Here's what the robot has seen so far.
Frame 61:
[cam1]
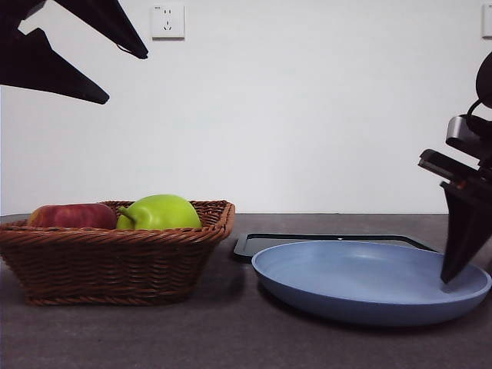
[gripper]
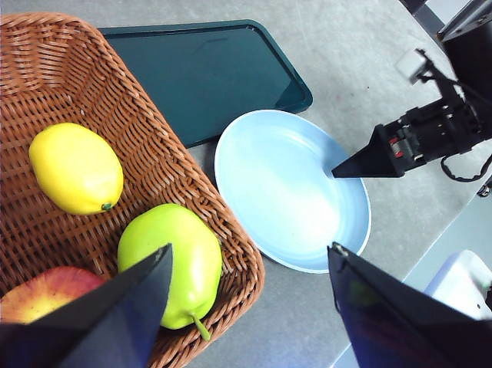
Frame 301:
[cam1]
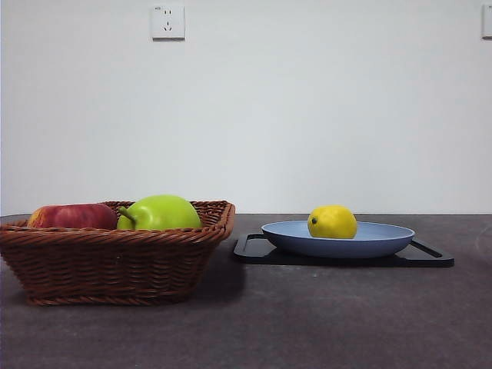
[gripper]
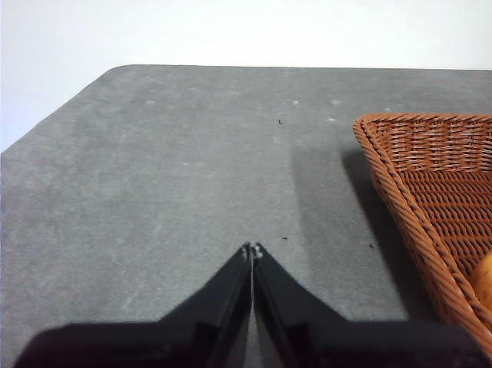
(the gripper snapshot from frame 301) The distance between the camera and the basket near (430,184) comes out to 36.1 cm.
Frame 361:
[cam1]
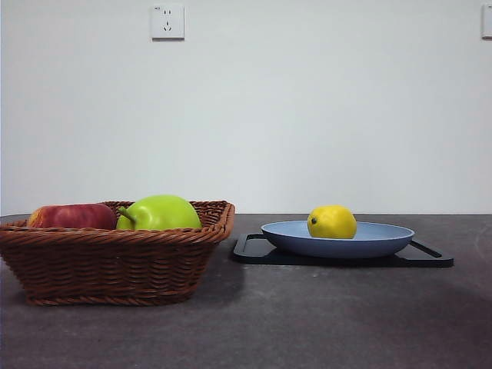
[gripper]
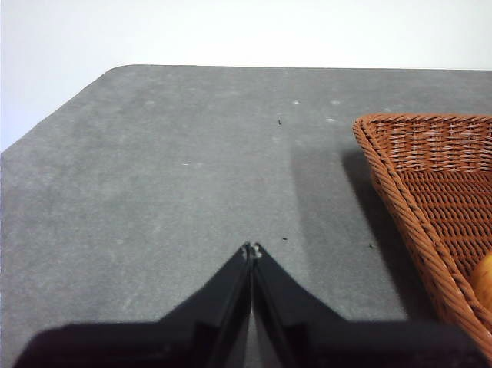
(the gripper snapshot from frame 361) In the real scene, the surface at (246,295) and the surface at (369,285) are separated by 18.8 cm, point to point.
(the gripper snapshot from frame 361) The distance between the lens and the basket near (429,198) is 34.0 cm.
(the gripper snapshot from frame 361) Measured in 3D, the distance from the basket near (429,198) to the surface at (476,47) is 54.5 cm.
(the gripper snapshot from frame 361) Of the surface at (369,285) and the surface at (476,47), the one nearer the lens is the surface at (369,285).
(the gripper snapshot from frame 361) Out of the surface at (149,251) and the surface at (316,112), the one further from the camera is the surface at (316,112).
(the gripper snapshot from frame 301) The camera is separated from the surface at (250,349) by 22.3 cm.
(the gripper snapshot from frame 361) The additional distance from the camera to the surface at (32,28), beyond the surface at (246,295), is 58.0 cm.
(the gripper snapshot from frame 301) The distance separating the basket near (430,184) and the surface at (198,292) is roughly 33.5 cm.
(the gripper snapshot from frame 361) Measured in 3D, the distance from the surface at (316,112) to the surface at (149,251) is 35.3 cm.
